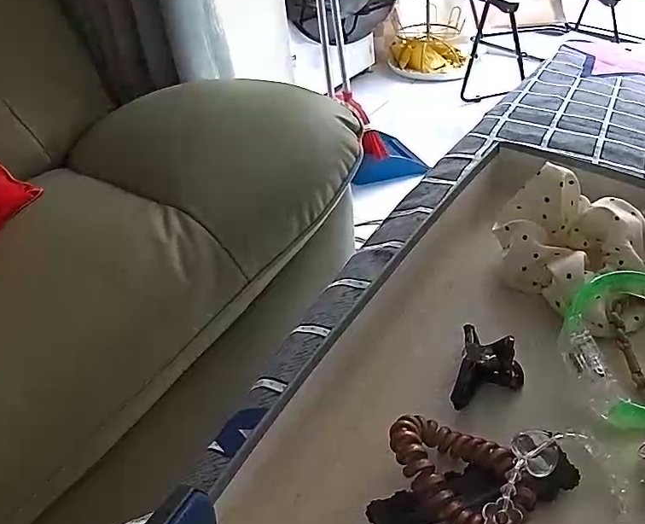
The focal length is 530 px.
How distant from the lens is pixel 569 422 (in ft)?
0.652

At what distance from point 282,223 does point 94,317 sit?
0.700 ft

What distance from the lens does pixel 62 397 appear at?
0.442 m

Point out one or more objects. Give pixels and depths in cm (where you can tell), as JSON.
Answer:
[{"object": "green sofa", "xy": [1, 286], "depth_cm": 53.4}, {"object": "brown coil tie", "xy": [436, 465]}, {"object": "green bangle", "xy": [641, 346]}, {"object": "dotted cream scrunchie", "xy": [564, 235], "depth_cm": 25.3}]

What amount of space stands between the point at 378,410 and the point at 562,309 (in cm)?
10.0

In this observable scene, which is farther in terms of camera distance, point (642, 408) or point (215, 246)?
point (215, 246)

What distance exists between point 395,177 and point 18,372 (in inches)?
44.73

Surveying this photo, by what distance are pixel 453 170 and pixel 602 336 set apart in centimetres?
18.8

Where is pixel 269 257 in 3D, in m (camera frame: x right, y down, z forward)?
(-0.056, -0.006, 0.550)

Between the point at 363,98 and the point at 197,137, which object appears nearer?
the point at 197,137

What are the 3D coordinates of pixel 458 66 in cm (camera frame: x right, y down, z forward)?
(51.5, -81.2, 200.3)

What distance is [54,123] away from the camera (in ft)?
2.785

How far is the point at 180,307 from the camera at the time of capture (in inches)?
19.60

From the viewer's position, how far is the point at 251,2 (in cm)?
103.1

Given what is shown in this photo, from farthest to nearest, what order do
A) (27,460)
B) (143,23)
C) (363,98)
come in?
(363,98) → (143,23) → (27,460)

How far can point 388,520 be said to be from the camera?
0.173 m

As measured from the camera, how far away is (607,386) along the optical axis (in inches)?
7.42

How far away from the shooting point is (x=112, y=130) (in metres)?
0.773
